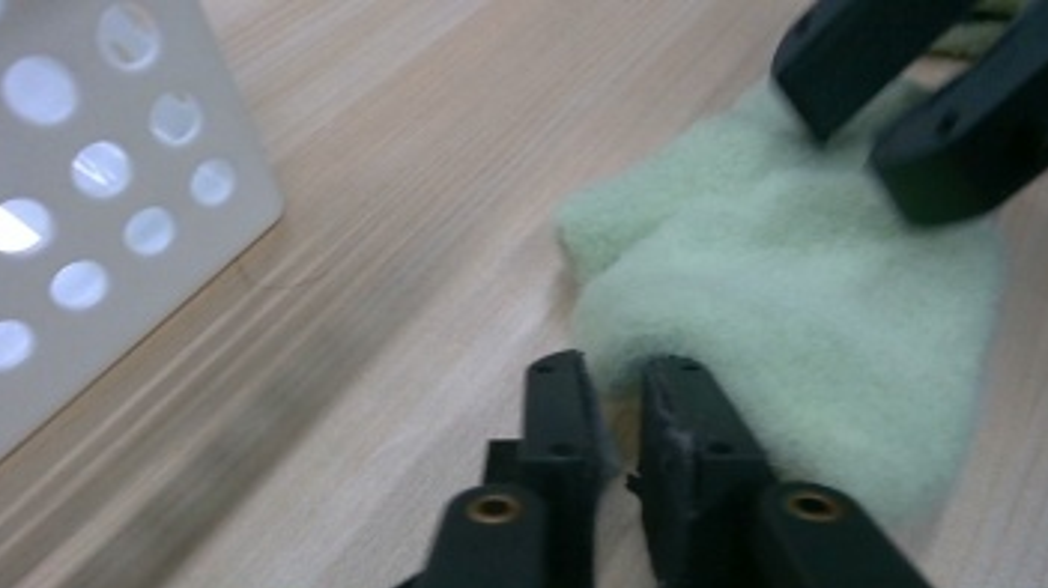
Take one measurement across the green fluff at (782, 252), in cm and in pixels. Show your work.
True size ≈ 7.5 cm
Edges: (620, 178), (984, 344)
Size in the image = sqrt((984 - 620)^2 + (344 - 178)^2) = 400 px
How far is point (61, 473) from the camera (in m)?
0.118
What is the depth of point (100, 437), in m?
0.122
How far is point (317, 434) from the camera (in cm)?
12.3
